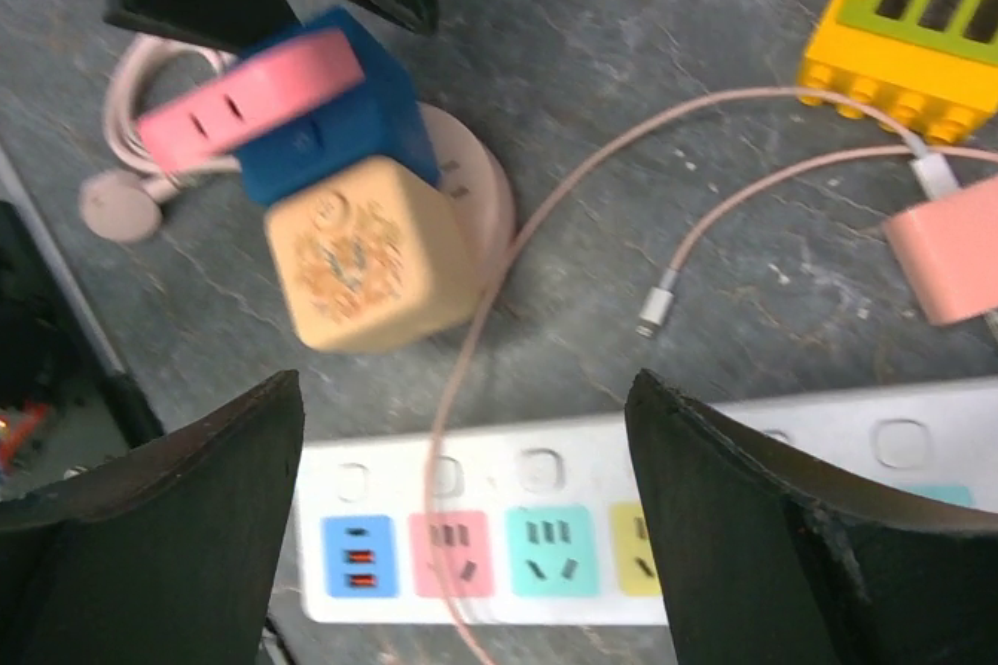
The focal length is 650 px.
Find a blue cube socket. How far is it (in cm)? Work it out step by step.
Location: (357, 537)
Endpoints: (358, 517), (362, 597)
Apparent size = √((362 − 358)² + (597 − 517)²) = 80 px
Physical size ≈ 3.3 cm
Distance from the camera = focal length × physical size / apparent size = 650 × 3.3 / 80 = 26.8 cm
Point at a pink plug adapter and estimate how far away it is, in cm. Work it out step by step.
Location: (305, 70)
Endpoints: (147, 150), (350, 49)
Apparent size = √((350 − 147)² + (150 − 49)²) = 227 px
Physical size ≈ 6.8 cm
Distance from the camera = focal length × physical size / apparent size = 650 × 6.8 / 227 = 19.5 cm
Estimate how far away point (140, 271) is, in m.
0.36
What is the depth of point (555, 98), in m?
0.29
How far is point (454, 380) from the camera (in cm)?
29.6
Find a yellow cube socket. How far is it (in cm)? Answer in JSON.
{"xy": [936, 14], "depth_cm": 22.1}
